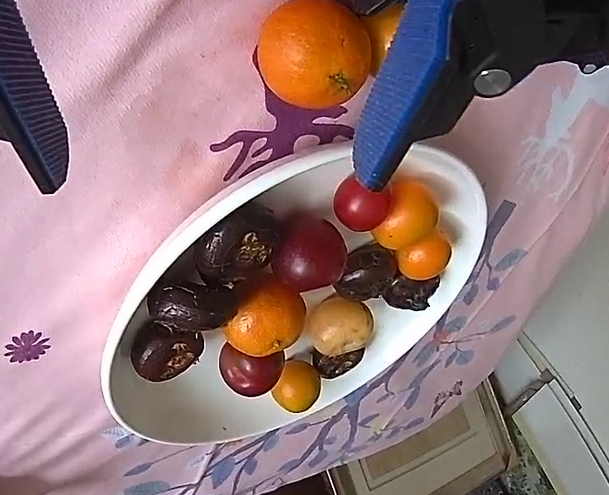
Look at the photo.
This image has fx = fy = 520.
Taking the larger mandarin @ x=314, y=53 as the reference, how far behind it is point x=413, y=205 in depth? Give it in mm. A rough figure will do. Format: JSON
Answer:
{"answer_mm": 93}
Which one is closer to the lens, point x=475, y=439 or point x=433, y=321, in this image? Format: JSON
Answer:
{"answer": "point x=433, y=321"}
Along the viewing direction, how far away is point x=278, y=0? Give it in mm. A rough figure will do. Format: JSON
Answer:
{"answer_mm": 192}
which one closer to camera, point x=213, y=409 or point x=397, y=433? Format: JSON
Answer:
{"answer": "point x=213, y=409"}
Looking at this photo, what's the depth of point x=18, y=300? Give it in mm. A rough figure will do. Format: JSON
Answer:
{"answer_mm": 218}
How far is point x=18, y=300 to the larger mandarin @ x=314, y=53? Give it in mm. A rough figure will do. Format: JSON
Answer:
{"answer_mm": 174}
